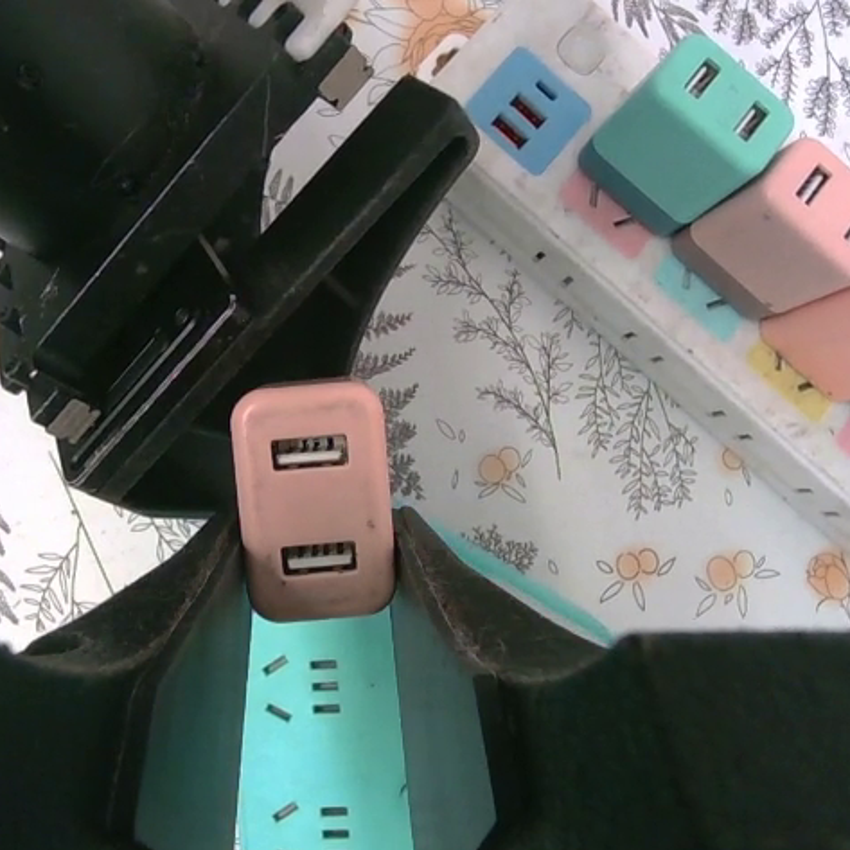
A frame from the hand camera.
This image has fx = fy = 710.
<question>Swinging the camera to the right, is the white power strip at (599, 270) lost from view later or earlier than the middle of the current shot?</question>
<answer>later</answer>
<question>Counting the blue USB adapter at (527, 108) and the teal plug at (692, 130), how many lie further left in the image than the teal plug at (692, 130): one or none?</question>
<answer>one</answer>
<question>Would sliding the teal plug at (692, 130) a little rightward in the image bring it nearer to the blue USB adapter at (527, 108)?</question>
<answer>no</answer>
